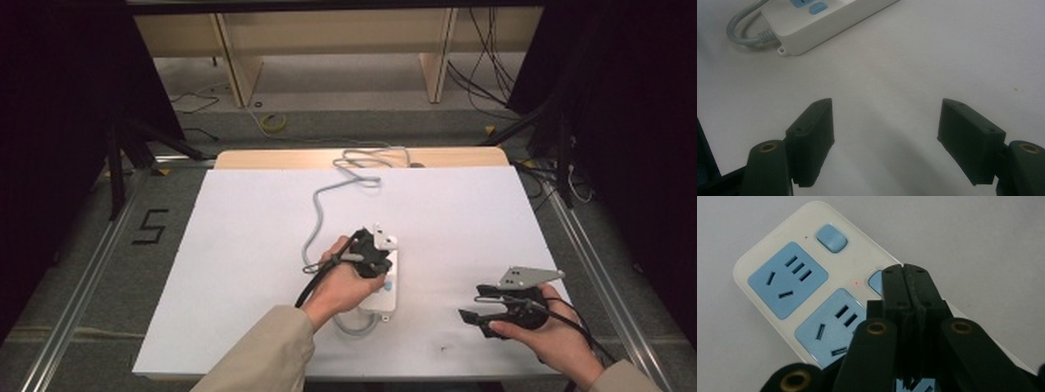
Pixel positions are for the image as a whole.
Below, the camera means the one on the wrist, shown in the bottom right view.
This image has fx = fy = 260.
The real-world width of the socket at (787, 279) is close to 1.3 inches.
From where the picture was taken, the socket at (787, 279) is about 5.6 inches away.
